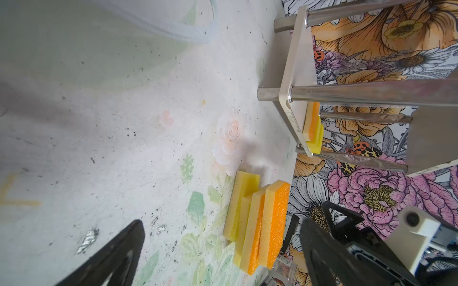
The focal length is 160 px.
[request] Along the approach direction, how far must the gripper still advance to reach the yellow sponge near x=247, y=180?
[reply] approximately 16.9 centimetres
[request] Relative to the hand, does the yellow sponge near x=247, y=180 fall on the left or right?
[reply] right
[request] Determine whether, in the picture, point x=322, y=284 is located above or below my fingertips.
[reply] below
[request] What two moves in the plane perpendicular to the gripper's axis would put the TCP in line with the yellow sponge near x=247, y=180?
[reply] right 4.2 centimetres / down 11.0 centimetres
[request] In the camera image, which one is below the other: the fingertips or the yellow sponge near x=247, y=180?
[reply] the fingertips
